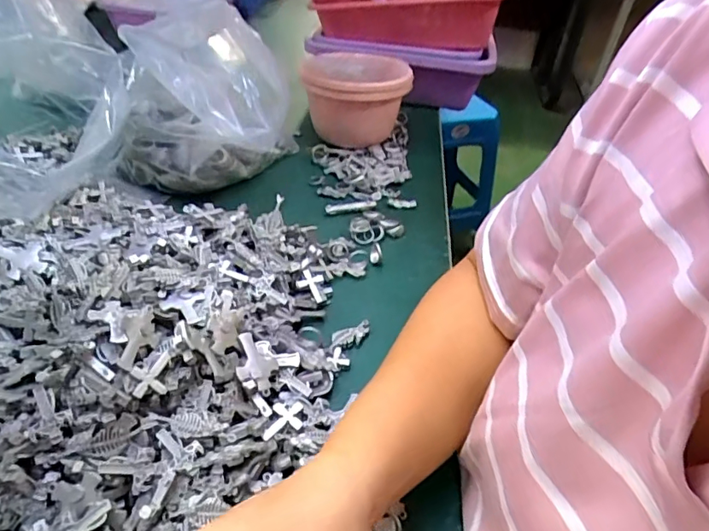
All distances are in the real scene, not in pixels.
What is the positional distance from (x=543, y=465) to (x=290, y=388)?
20.2 centimetres

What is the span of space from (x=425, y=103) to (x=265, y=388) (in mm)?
555

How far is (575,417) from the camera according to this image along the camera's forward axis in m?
0.201

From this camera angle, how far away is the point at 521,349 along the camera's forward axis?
0.836 ft

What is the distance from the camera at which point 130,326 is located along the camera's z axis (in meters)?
0.340

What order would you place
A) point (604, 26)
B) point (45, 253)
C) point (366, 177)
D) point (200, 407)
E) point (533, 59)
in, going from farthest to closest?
point (533, 59) → point (604, 26) → point (366, 177) → point (45, 253) → point (200, 407)

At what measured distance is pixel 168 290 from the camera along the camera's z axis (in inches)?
15.05

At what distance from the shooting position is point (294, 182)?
0.642m

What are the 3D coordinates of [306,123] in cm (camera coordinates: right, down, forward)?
(-6.9, -20.3, 74.4)

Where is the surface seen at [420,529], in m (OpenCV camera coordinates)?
(0.041, 0.162, 0.319)

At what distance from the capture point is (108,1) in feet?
2.808

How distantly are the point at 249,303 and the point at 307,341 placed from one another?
57mm

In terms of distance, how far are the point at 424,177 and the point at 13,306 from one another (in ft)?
1.507

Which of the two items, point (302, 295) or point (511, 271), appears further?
point (302, 295)

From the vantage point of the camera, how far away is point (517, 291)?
11.58 inches

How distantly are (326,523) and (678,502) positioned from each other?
0.131 metres

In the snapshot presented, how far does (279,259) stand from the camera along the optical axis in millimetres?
472

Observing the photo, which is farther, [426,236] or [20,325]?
[426,236]

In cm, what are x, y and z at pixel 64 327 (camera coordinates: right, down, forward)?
(-20.1, 4.3, 36.1)

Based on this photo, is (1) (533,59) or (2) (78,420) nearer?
(2) (78,420)

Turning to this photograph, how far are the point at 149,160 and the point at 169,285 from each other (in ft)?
0.774

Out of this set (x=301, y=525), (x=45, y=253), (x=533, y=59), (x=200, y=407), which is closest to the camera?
(x=301, y=525)

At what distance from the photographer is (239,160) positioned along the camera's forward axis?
0.589 meters
